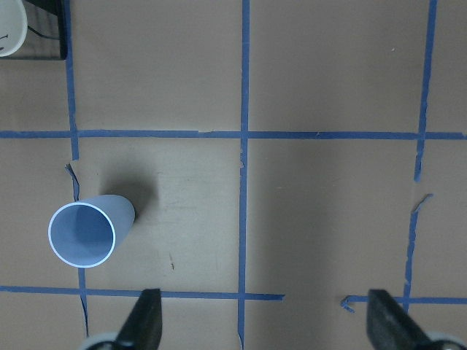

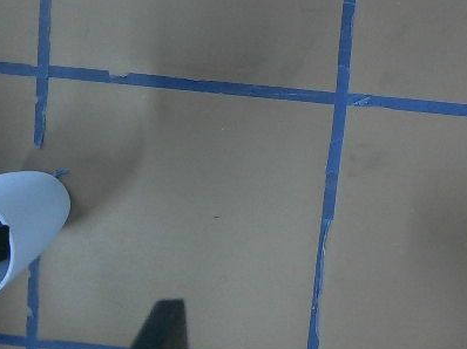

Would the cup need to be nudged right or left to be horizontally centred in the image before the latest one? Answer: Right.
